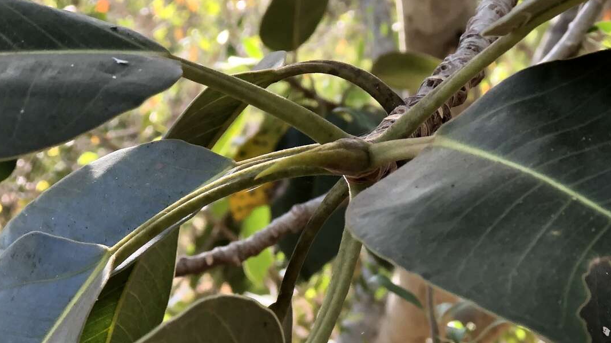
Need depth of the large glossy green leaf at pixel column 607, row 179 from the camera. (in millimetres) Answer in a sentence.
It's 402 millimetres away.
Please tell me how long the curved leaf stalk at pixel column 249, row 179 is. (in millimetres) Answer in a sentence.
I'd say 87 millimetres.
